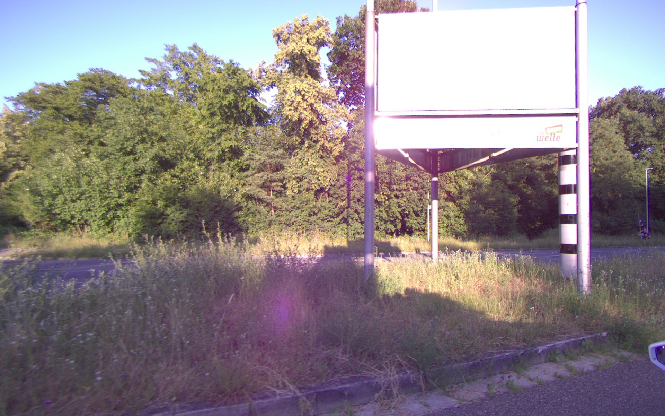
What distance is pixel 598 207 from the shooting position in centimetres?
4683

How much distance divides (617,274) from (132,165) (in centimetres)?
2637

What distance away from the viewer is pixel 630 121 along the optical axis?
48.5 meters

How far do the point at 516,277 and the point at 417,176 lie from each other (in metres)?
21.8

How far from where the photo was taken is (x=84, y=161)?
23.7 meters

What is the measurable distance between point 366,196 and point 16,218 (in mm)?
34503

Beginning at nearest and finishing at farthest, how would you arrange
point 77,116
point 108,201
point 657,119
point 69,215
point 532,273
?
point 532,273 < point 108,201 < point 69,215 < point 77,116 < point 657,119

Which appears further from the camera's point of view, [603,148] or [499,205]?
[603,148]

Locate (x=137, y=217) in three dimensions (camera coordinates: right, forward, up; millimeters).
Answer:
(-13842, 23879, -449)

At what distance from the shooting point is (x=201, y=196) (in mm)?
24383

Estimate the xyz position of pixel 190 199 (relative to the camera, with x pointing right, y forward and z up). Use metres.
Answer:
(-10.33, 24.42, 0.78)

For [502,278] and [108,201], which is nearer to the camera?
[502,278]

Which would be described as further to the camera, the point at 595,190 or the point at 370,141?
the point at 595,190

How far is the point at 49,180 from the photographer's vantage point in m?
21.8

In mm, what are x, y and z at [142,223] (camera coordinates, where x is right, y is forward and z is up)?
(-13330, 23655, -872)

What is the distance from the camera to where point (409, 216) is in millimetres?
28677

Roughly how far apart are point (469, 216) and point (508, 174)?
42.6 feet

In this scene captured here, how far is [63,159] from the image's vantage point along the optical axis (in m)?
22.1

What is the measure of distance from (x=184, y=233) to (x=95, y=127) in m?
15.4

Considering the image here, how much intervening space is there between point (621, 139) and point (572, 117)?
59.7 meters

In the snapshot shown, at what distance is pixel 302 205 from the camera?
2643cm

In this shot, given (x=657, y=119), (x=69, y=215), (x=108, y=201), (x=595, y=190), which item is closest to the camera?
(x=108, y=201)

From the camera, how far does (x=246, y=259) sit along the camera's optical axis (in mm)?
4939
